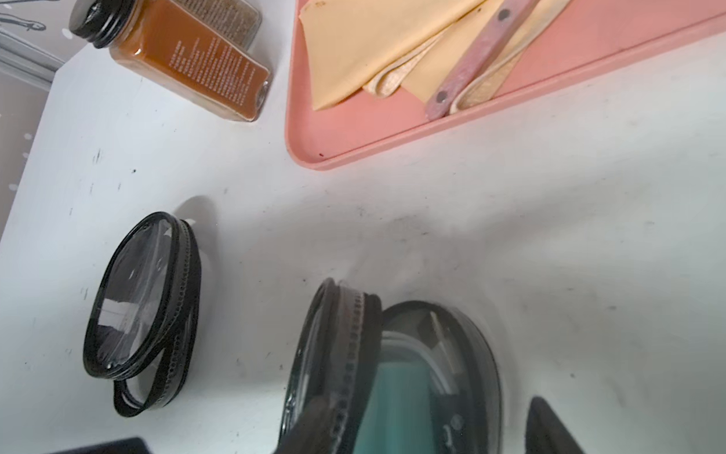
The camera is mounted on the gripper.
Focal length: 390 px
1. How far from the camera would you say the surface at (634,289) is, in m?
around 0.128 metres
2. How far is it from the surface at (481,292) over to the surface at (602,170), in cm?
around 6.9 centimetres
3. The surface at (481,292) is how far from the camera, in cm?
around 16.5 centimetres
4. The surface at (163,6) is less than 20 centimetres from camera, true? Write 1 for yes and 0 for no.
0
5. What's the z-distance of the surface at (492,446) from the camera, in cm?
around 14.2 centimetres
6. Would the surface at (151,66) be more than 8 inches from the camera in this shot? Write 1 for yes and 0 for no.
1
